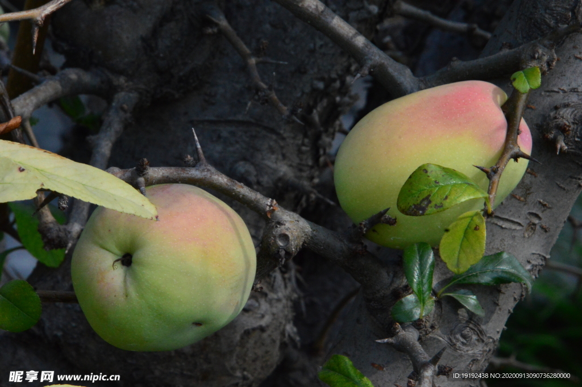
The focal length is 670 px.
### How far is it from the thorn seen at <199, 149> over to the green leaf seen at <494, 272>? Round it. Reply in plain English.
Roughly 12 cm.

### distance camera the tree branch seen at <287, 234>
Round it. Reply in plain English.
I'd say 25 cm.

